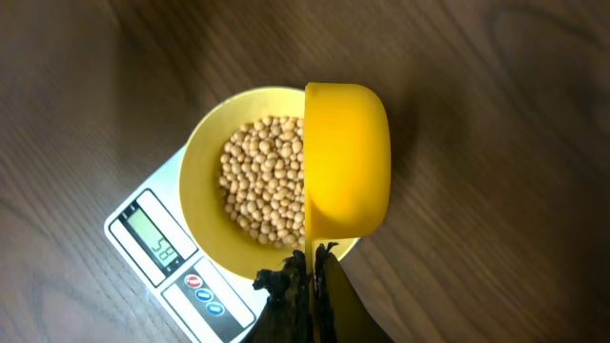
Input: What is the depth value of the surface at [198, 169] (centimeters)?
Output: 20.3 centimeters.
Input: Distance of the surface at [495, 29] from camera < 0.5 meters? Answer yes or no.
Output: Yes
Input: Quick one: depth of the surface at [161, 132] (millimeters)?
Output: About 277 millimeters.
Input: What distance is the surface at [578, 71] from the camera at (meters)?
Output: Depth: 0.258 meters.
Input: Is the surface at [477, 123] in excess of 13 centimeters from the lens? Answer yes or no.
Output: Yes
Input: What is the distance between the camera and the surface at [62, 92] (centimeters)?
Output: I'd say 28.2 centimeters.
